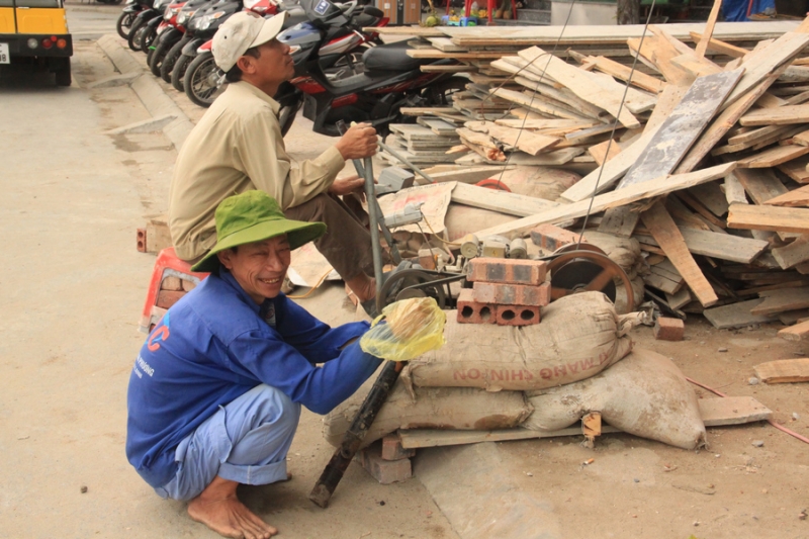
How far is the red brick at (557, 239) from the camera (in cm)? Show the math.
Edges: (533, 228), (577, 242)
Actual span ≈ 23.6 cm
Span in the image = √((577 − 533)² + (242 − 228)²) = 46 px
Focal length ≈ 800 px
Distance = focal length × actual span / span in the image = 800 × 23.6 / 46 = 410.4 cm
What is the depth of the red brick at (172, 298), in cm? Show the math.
Edges: (158, 292), (186, 293)
Actual span ≈ 14.3 cm
Span in the image = √((186 − 158)² + (293 − 292)²) = 28 px
Distance = focal length × actual span / span in the image = 800 × 14.3 / 28 = 408.6 cm
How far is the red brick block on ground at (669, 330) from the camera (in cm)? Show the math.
Edges: (653, 328), (684, 328)
Actual span ≈ 16.6 cm
Span in the image = 684 − 653 = 31 px
Distance = focal length × actual span / span in the image = 800 × 16.6 / 31 = 428.4 cm
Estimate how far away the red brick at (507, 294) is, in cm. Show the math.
Edges: (472, 293), (550, 294)
Actual span ≈ 32.0 cm
Span in the image = √((550 − 472)² + (294 − 293)²) = 78 px
Distance = focal length × actual span / span in the image = 800 × 32.0 / 78 = 328.2 cm
